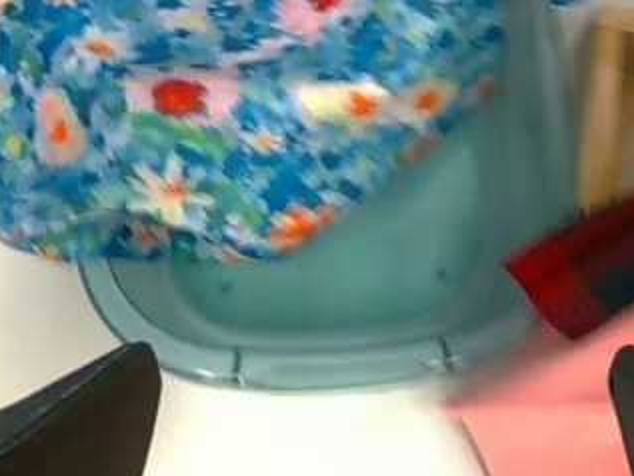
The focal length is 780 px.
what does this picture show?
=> a close-up of a flowery blue cloth lying over a teal plastic basin on a white surface, with gripper fingers at the edges.
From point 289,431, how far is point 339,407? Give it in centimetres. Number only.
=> 3.1
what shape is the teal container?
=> roughly rectangular with rounded corners
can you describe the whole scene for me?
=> a teal plastic basin sits on a white surface, with blue floral fabric draped over its upper left part. on the right there's a blurry red and black object, something pink below it and a tan strip near the top corner. dark gripper fingers poke in at the lower left and right edges.
